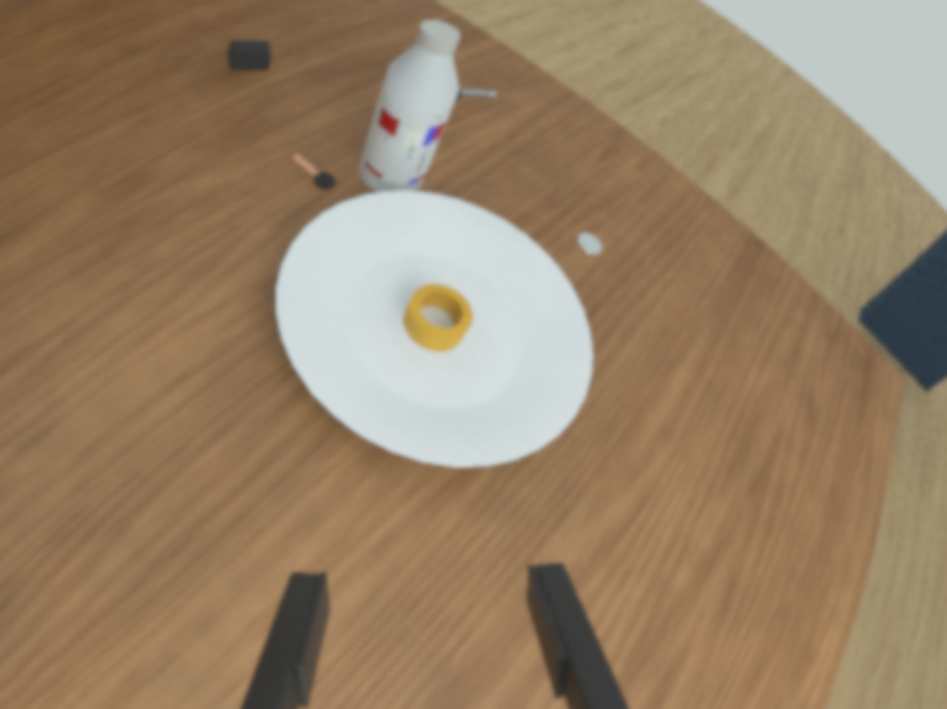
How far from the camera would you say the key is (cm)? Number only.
53.2
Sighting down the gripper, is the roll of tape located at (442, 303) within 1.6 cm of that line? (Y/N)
N
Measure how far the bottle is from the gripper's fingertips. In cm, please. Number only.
40.4
